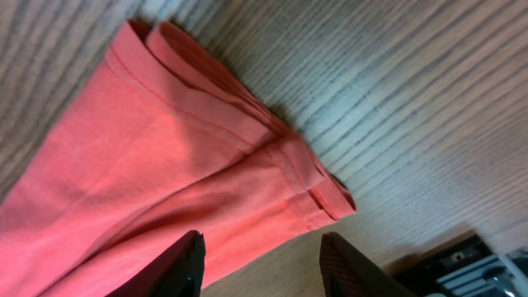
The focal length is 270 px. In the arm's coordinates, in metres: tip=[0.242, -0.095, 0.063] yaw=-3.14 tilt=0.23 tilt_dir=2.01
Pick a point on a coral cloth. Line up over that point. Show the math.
Coral cloth: at (169, 159)
Where the gripper would land: (250, 141)
Gap right in the image ~ -0.045 m
Gap up in the image ~ -0.010 m
Image right, in the arm's axes = (cos(yaw), sin(yaw)) = (cos(-3.14), sin(-3.14)) = (-1.000, -0.002)
Image up, in the arm's axes = (-sin(yaw), cos(yaw)) = (0.002, -1.000)
Move = gap right * image right + gap up * image up = -0.045 * (-1.000, -0.002) + (-0.010) * (0.002, -1.000) = (0.045, 0.010) m
Goal = tip + move = (0.242, -0.095) + (0.045, 0.010) = (0.287, -0.085) m
Distance to move = sqrt(0.045**2 + 0.010**2) = 0.046 m
Lined up to begin with (within 0.02 m)? 0.046 >= 0.02, so no
